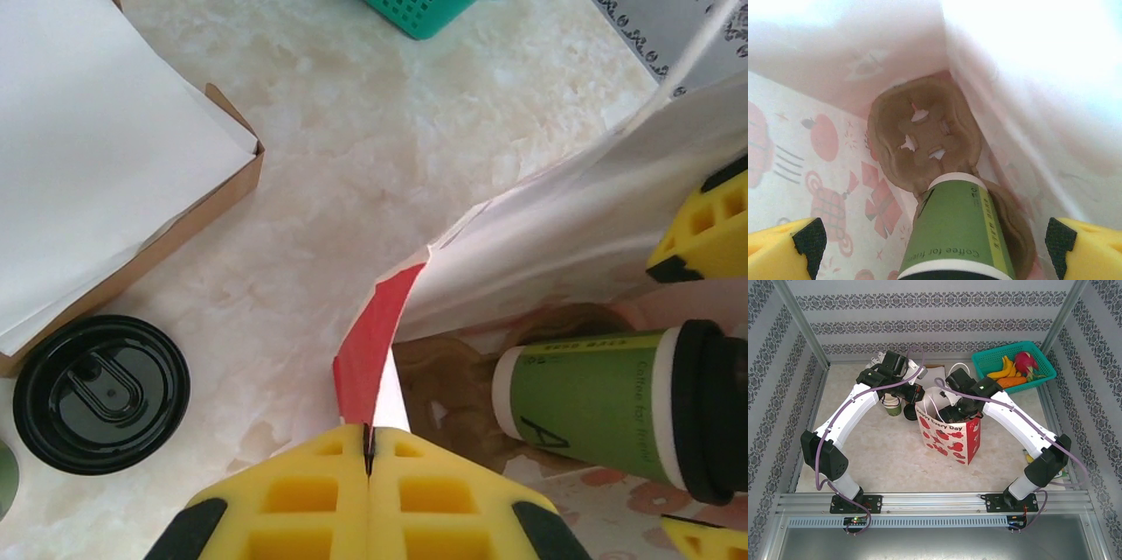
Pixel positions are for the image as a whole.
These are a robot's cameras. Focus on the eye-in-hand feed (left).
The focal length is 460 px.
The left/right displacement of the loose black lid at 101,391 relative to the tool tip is 159 millimeters left.
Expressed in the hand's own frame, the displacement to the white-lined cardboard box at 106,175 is 162 millimeters left, 9 millimeters up and 209 millimeters forward.
